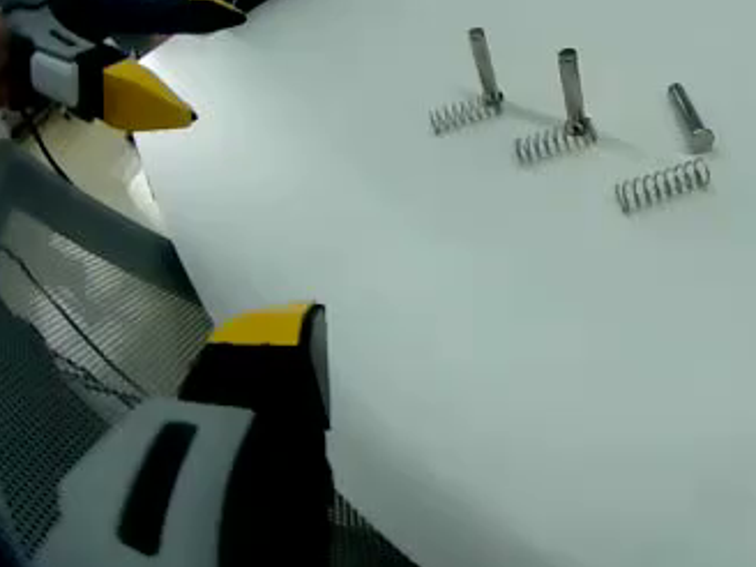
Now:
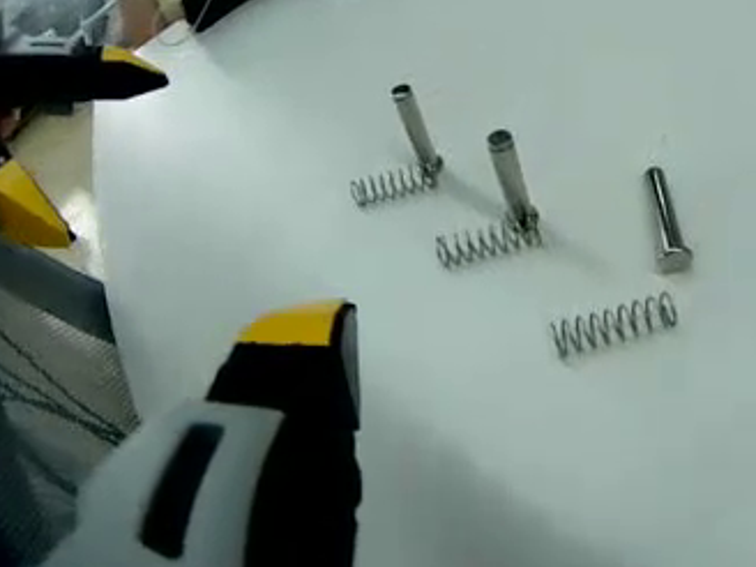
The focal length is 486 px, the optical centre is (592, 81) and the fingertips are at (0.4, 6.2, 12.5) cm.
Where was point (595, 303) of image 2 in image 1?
[647, 169]
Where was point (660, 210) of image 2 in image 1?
[684, 113]
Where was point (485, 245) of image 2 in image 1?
[551, 145]
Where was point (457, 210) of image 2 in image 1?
[522, 125]
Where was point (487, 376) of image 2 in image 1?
[566, 234]
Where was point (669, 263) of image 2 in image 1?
[698, 143]
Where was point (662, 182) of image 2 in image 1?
[682, 95]
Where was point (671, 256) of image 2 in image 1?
[699, 136]
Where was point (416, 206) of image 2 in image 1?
[485, 127]
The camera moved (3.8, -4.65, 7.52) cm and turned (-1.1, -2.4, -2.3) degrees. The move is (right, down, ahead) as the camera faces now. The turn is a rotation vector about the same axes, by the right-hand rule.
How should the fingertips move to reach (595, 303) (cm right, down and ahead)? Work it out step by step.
Match in image 1: (647, 169)
Lens distortion: too large to triangulate
Depth ~ 19.9 cm
Right of the camera ~ 0.2 cm
Down from the camera ~ 9.8 cm
From the fingertips = (right, down, depth) - fingertips = (0.2, 9.8, 19.9) - (0.4, 6.2, 12.5) = (-0.2, 3.6, 7.4) cm
Would the fingertips close on that exact spot? no
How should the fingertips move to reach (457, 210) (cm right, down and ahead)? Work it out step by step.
Match in image 1: (522, 125)
Lens distortion: small
Corrected for the turn = (522, 125) rotated by (1.1, 2.4, 2.3) degrees = (541, 113)
Shift in y = 113 - 210 = -97 px
Pixels from centre = 113 - 81 = 32 px
Depth = (focal length * move down - pixels from centre * move ahead) / shift = (486 * (-4.65) - 32 * 7.52) / (-97) = (-2259.9 - 240.64) / (-97) = -2500.54 / (-97) = 25.8 cm
Right of the camera ~ -7.5 cm
Down from the camera ~ 7.2 cm
From the fingertips = (right, down, depth) - fingertips = (-7.5, 7.2, 25.8) - (0.4, 6.2, 12.5) = (-7.9, 1.0, 13.3) cm
Would the fingertips close on that exact spot? no
